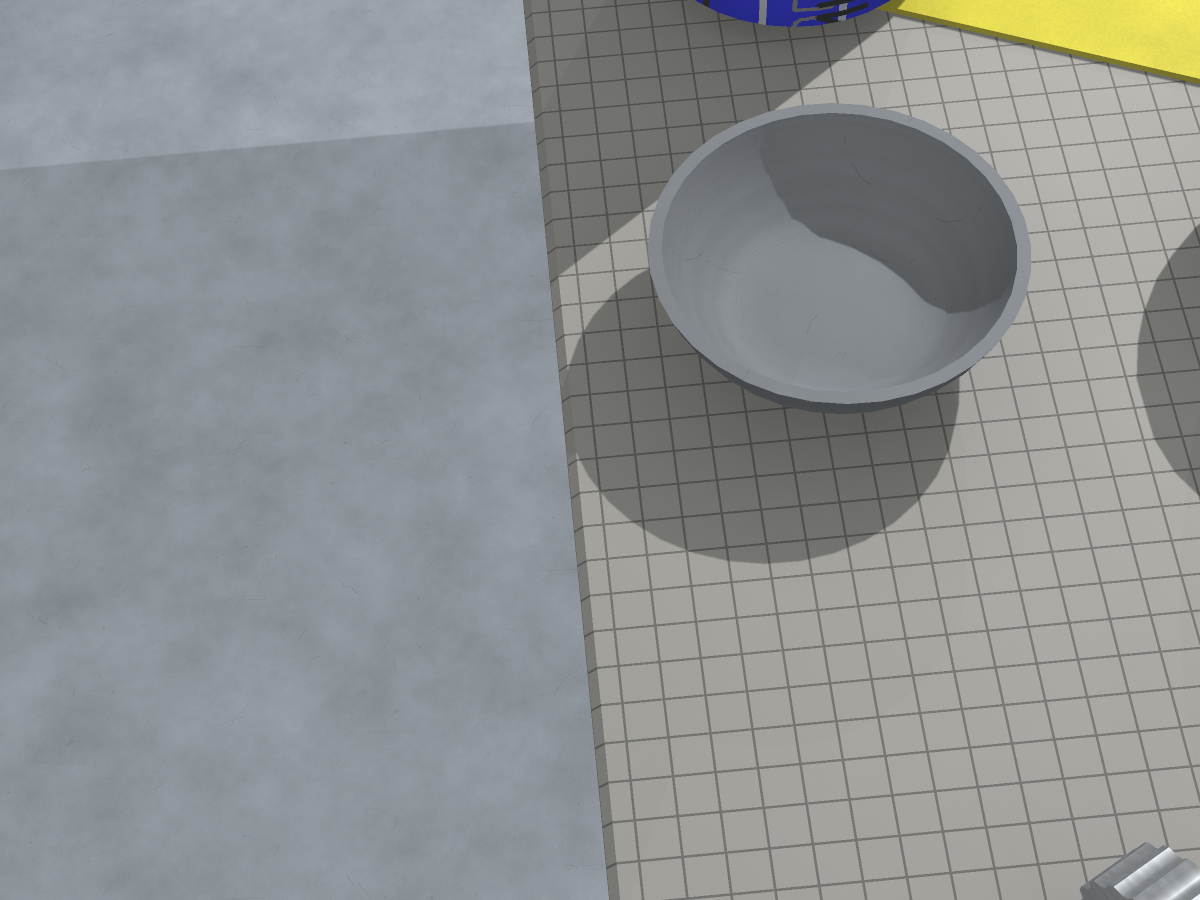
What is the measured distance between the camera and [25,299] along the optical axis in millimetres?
1510

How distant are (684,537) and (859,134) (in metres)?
0.104

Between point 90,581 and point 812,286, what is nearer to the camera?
point 812,286

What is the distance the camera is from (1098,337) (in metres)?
0.461

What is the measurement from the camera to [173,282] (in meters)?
1.514

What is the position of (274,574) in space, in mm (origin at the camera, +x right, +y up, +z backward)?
(-219, -84, -1376)

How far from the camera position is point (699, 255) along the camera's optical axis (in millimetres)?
461

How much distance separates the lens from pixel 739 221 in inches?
18.46

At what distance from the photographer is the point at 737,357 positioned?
45.1 cm

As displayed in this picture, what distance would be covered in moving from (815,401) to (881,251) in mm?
64

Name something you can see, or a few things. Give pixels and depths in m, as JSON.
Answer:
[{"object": "bowl", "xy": [839, 256], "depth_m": 0.470}]

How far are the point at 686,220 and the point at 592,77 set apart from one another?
0.226ft

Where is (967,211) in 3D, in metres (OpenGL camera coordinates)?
(0.082, 0.053, -0.459)

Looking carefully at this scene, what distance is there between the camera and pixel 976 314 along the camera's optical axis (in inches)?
17.64

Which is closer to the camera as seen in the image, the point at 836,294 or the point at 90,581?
the point at 836,294

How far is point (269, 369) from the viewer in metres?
1.468

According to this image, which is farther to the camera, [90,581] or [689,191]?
[90,581]

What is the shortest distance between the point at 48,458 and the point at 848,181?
106.1cm
